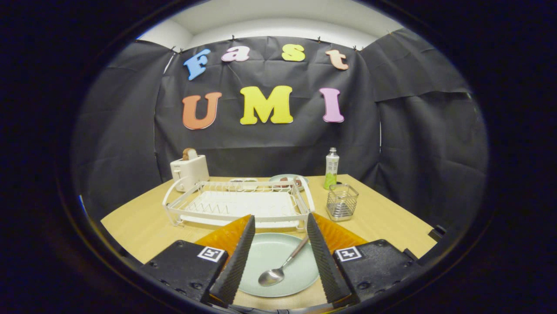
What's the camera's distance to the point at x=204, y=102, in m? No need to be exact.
Roughly 0.78 meters from the viewpoint.
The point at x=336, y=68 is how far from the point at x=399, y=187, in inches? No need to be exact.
46 inches
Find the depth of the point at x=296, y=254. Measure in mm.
It's about 216 millimeters away.
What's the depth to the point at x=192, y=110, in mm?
That's 770 millimeters.
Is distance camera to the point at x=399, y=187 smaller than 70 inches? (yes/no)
Yes
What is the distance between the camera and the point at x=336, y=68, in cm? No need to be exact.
The point at x=336, y=68 sits about 84 centimeters away.
